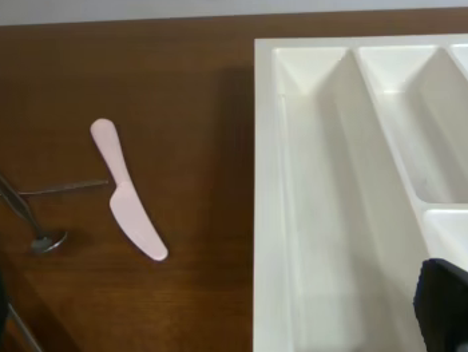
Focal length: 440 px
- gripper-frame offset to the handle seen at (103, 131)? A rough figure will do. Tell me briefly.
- You'd move 4in to the left, 4in down and 11in forward.
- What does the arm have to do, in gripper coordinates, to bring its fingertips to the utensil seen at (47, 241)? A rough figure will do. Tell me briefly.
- Shift 5in to the left, 5in down and 7in forward.
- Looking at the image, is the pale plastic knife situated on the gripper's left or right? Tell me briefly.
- Going by the photo, left.
